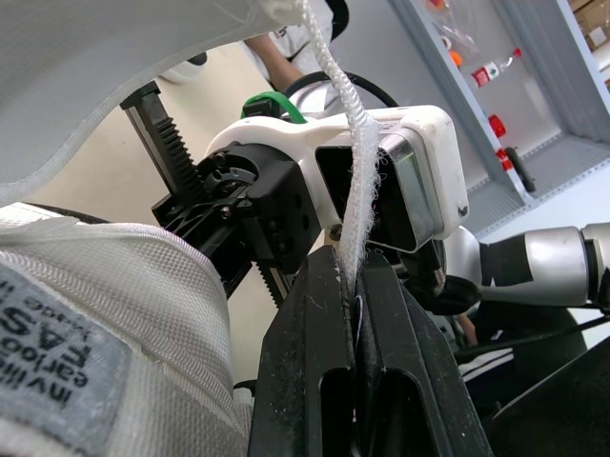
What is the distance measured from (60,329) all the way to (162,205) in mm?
78

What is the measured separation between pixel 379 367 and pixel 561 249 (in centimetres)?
29.2

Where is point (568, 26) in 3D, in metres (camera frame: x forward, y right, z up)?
(1.024, 0.726, 0.566)

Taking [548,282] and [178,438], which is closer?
[178,438]

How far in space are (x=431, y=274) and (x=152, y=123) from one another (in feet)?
0.39

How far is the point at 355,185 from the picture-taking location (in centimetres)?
8.7

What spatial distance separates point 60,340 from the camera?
68mm

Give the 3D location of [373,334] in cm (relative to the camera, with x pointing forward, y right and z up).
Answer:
(6.4, 1.1, -1.8)

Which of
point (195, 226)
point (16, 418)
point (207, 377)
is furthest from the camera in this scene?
point (195, 226)

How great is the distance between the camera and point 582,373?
0.22 metres

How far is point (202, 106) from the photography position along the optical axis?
331mm

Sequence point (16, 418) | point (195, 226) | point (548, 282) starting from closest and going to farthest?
point (16, 418)
point (195, 226)
point (548, 282)

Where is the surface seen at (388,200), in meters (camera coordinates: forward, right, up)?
(0.117, 0.026, 0.009)

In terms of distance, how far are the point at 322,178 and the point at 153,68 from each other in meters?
0.07

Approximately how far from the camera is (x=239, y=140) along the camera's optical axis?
15.6 cm

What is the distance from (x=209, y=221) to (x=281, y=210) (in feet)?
0.08

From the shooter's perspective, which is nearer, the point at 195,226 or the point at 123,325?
the point at 123,325

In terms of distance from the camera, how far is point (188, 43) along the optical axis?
0.09 m

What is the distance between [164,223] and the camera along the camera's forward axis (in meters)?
0.14

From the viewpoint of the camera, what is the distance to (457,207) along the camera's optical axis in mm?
124

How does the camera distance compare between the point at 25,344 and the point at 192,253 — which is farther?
the point at 192,253

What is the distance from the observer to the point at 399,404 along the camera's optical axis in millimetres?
59

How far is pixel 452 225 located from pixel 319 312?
2.95 inches
